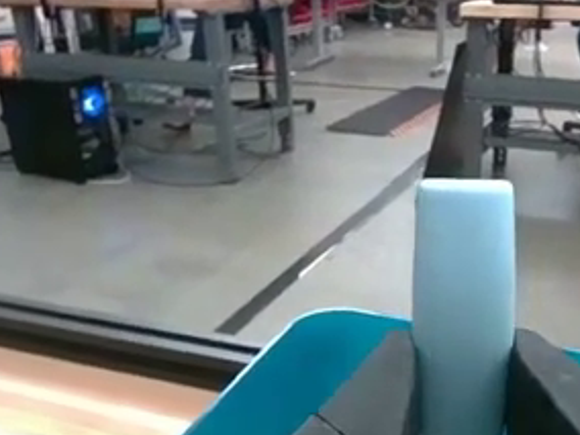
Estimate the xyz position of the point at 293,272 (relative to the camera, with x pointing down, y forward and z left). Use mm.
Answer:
(190, 2327, -19)

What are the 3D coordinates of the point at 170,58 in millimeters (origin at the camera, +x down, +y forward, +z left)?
(-756, 3355, 547)

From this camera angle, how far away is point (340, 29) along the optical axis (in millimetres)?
6480

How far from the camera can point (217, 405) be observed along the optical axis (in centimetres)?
19.8

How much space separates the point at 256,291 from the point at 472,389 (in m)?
2.158

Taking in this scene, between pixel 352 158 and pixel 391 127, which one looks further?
pixel 391 127

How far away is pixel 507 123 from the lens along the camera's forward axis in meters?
2.928

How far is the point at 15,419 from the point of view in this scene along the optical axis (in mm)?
317

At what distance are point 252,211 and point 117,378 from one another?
8.398ft

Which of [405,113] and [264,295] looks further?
[405,113]

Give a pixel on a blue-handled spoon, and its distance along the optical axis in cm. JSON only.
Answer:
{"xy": [460, 278], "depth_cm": 9.5}

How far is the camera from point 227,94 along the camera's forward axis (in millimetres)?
3223

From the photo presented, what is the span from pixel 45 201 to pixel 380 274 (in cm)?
170.0

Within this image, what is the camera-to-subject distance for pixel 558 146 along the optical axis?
2692 millimetres

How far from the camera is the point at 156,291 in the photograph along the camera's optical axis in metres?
2.306

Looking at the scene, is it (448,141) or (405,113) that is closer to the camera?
(448,141)

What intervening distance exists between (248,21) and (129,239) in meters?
1.510

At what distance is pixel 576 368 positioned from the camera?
84 millimetres
